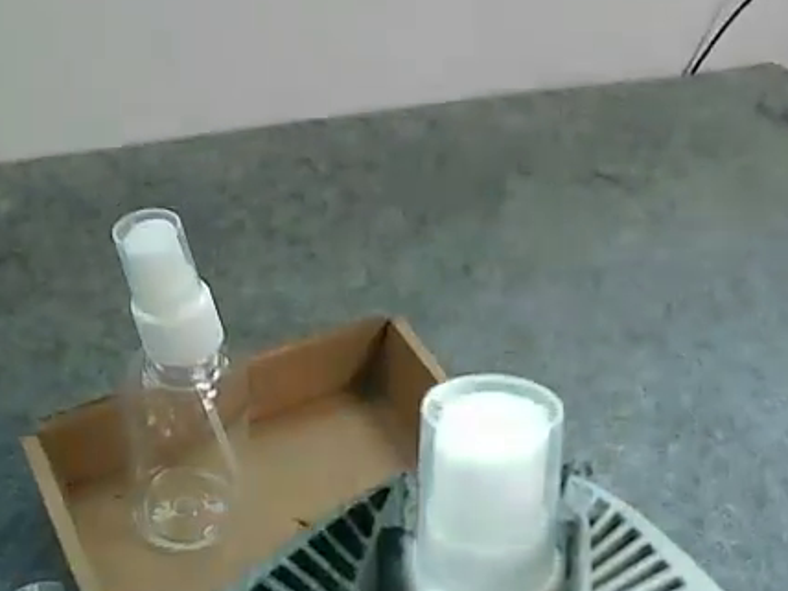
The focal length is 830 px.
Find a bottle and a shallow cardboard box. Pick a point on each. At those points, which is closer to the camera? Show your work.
Bottle: pixel (185, 402), depth ≈ 25.3 cm
Shallow cardboard box: pixel (332, 400), depth ≈ 37.1 cm
Compare the depths: 25.3 < 37.1
Closer to the camera: bottle
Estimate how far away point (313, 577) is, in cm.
11.2
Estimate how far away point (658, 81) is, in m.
0.63
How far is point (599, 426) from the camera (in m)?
0.40
